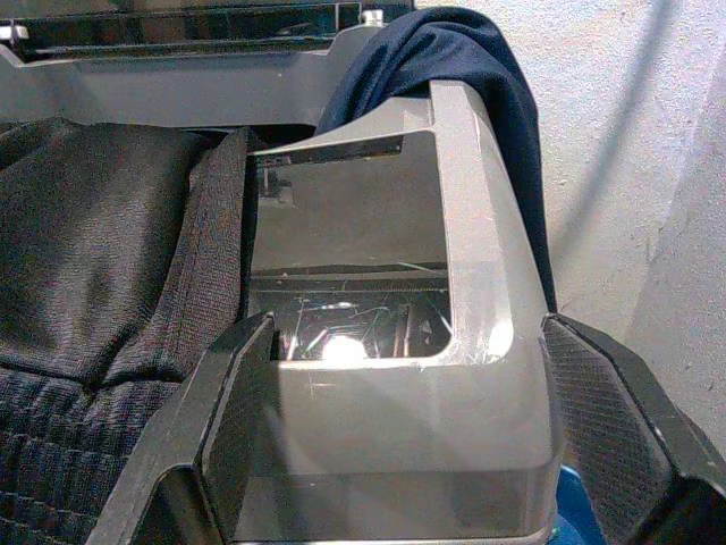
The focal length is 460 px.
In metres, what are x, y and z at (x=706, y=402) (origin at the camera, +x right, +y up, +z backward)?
(0.325, -0.129, -0.426)

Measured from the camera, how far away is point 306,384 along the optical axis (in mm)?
101

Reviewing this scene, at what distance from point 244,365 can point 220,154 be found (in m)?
0.09

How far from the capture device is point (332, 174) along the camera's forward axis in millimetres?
155

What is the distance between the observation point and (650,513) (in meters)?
0.07

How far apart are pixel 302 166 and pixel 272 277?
0.173 feet

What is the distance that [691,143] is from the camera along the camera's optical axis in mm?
457

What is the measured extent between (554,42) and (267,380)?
0.53 meters

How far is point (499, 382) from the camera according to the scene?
101 millimetres

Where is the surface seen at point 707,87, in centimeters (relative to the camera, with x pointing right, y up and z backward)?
(33.5, 17.2, -43.8)

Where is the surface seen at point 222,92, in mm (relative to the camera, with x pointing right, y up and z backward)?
(-120, 149, -391)

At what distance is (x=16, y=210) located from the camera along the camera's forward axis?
123mm

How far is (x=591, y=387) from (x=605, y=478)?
0.02 m

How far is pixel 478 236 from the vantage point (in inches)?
5.03

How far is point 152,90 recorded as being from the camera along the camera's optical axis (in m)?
0.40

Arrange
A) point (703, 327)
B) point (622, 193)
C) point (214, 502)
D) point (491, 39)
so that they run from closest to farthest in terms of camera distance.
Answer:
point (214, 502), point (491, 39), point (703, 327), point (622, 193)

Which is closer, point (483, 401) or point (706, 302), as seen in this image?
point (483, 401)

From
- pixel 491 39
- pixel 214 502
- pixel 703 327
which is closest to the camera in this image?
pixel 214 502

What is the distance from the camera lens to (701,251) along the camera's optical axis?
44.3 centimetres

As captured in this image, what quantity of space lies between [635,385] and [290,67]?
1.183 ft

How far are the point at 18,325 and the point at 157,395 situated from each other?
0.109 feet

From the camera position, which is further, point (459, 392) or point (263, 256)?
point (263, 256)

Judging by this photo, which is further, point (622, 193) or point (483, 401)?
point (622, 193)
